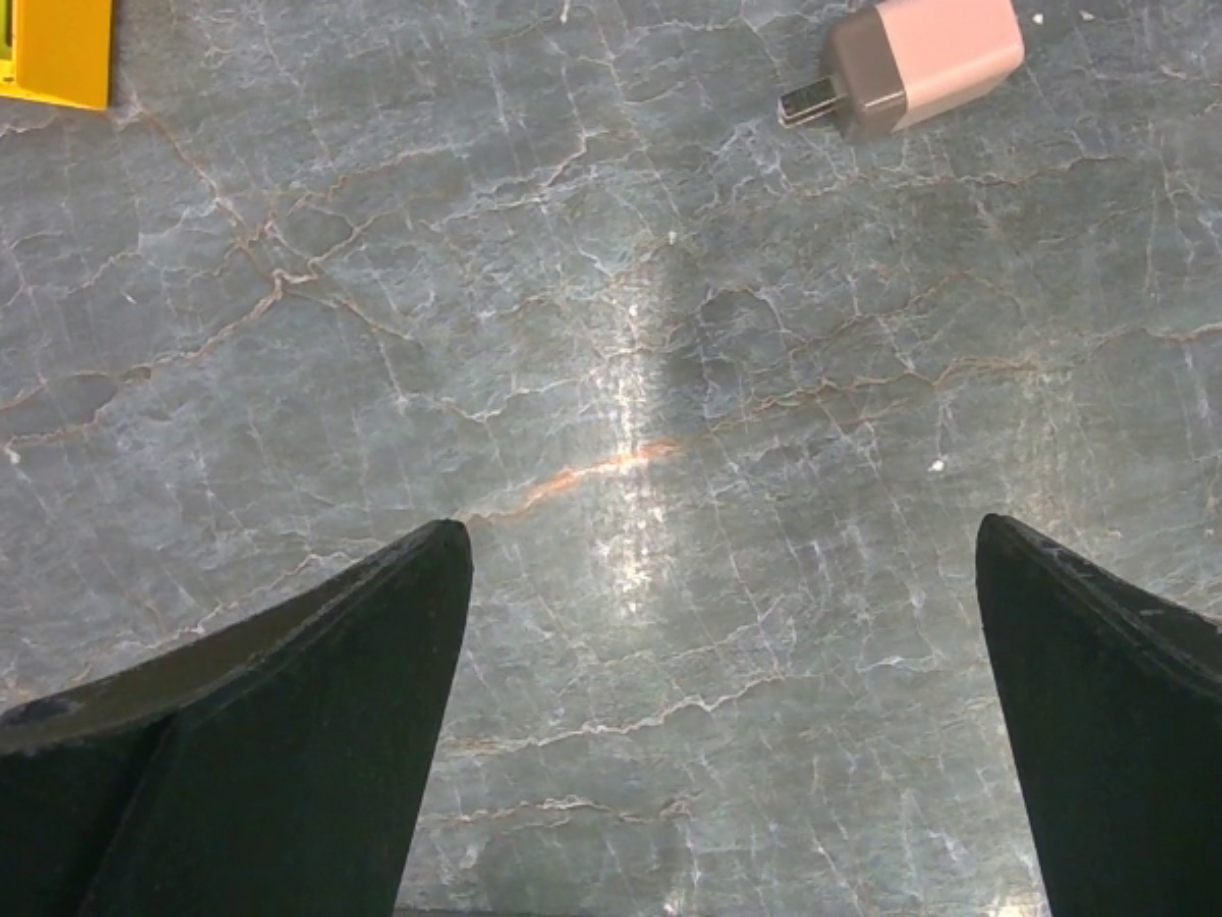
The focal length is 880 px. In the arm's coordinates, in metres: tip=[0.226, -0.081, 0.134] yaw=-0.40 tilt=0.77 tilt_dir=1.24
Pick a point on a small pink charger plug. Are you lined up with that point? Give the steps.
Small pink charger plug: pixel (923, 49)
Going straight down, the gripper lands at: (749, 443)
Offset right in the picture ≈ 0.044 m
Offset up in the picture ≈ 0.103 m
Picture right, in the arm's axes = (cos(yaw), sin(yaw)) = (cos(-0.40), sin(-0.40)) = (0.921, -0.389)
Picture up, in the arm's axes = (-sin(yaw), cos(yaw)) = (0.389, 0.921)
Move = offset right × picture right + offset up × picture up = 0.044 × (0.921, -0.389) + 0.103 × (0.389, 0.921) = (0.081, 0.078) m
Goal = tip + move = (0.226, -0.081) + (0.081, 0.078) = (0.307, -0.003) m
Length of the move = √(0.081² + 0.078²) = 0.112 m
Lined up (within 0.02 m)? 0.112 ≥ 0.02, so no
